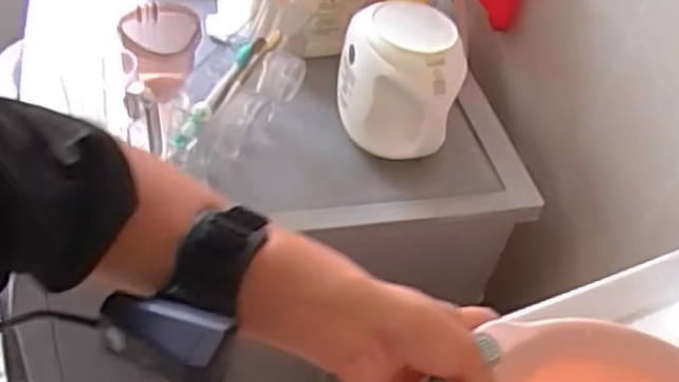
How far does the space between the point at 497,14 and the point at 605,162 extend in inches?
10.94

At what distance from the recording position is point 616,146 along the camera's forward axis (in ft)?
3.285

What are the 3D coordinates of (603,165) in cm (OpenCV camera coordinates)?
(38.6, -3.7, 101.5)

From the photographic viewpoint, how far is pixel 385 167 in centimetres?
88.6

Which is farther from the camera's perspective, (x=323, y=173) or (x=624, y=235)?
(x=624, y=235)

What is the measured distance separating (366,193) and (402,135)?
0.263ft

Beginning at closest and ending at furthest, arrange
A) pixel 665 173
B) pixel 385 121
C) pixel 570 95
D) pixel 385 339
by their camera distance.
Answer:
pixel 385 339
pixel 385 121
pixel 665 173
pixel 570 95

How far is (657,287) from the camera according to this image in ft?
2.544

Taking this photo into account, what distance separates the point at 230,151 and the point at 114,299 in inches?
18.99

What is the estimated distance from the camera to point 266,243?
39.1cm

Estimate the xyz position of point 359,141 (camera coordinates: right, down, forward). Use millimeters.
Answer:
(29, -62, 889)

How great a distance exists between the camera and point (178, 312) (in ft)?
1.235

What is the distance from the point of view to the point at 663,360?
47.3 centimetres

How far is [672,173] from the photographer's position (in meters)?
0.941

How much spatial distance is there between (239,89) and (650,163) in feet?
1.865

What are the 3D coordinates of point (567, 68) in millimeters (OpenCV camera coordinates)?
(342, -183, 1044)

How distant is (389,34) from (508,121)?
1.319 feet

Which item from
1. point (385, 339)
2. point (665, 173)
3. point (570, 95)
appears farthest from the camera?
point (570, 95)

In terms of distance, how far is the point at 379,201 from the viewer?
0.847 metres

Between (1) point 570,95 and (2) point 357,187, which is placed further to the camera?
(1) point 570,95

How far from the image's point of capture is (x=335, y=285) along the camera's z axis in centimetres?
38.4

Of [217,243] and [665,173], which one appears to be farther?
[665,173]
